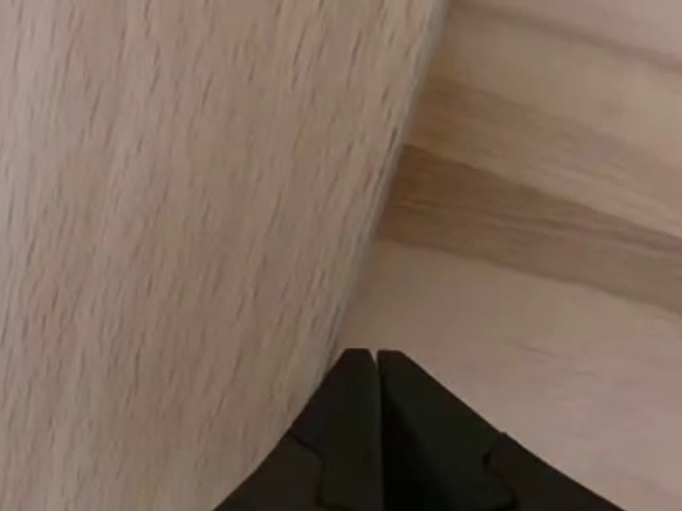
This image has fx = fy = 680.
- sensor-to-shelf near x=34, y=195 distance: 95mm
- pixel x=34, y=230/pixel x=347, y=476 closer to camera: Pixel x=347, y=476
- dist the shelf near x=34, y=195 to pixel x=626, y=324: 106mm
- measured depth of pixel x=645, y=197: 125mm
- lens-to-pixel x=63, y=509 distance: 107mm
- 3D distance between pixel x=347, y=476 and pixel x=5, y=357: 63mm
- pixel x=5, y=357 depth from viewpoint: 101mm
